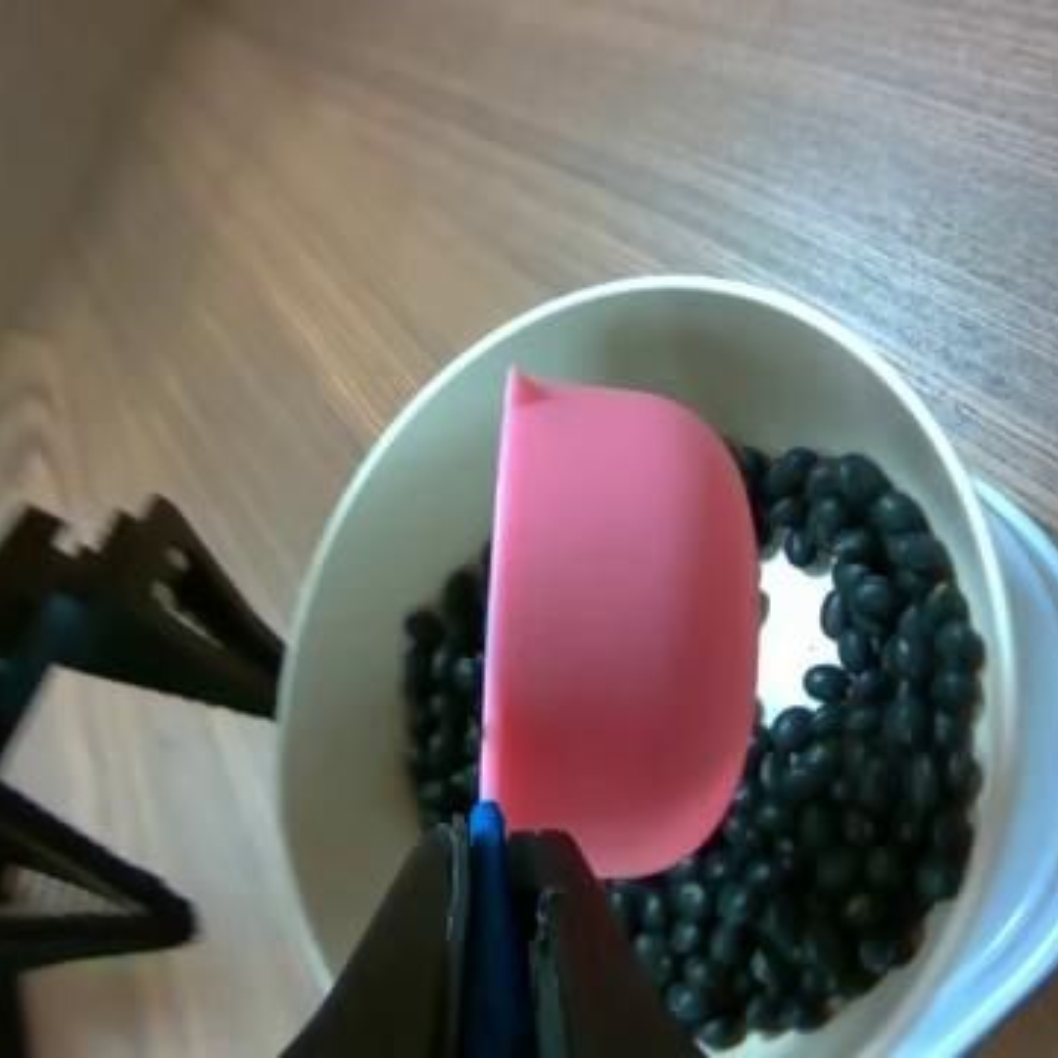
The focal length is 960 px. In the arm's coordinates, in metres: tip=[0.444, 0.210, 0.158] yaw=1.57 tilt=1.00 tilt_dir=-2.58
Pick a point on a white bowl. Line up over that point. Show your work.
White bowl: pixel (709, 342)
Going straight down, the gripper lands at: (891, 884)
Offset right in the picture ~ -0.014 m
Offset up in the picture ~ 0.108 m
Picture right, in the arm's axes = (cos(yaw), sin(yaw)) = (cos(1.57), sin(1.57)) = (0.001, 1.000)
Picture up, in the arm's axes = (-sin(yaw), cos(yaw)) = (-1.000, 0.001)
Move = offset right * picture right + offset up * picture up = -0.014 * (0.001, 1.000) + 0.108 * (-1.000, 0.001) = (-0.108, -0.014) m
Goal = tip + move = (0.444, 0.210) + (-0.108, -0.014) = (0.336, 0.196) m
Distance to move = sqrt((-0.108)**2 + (-0.014)**2) = 0.109 m
Lined up before moving (within 0.02 m)? 0.109 >= 0.02, so no
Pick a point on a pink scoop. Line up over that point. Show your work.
Pink scoop: pixel (624, 571)
Going straight down, the gripper lands at: (891, 884)
Offset right in the picture ~ 0.001 m
Offset up in the picture ~ 0.037 m
Picture right, in the arm's axes = (cos(yaw), sin(yaw)) = (cos(1.57), sin(1.57)) = (0.001, 1.000)
Picture up, in the arm's axes = (-sin(yaw), cos(yaw)) = (-1.000, 0.001)
Move = offset right * picture right + offset up * picture up = 0.001 * (0.001, 1.000) + 0.037 * (-1.000, 0.001) = (-0.037, 0.001) m
Goal = tip + move = (0.444, 0.210) + (-0.037, 0.001) = (0.407, 0.211) m
Distance to move = sqrt((-0.037)**2 + 0.001**2) = 0.037 m
Lined up before moving (within 0.02 m)? 0.037 >= 0.02, so no
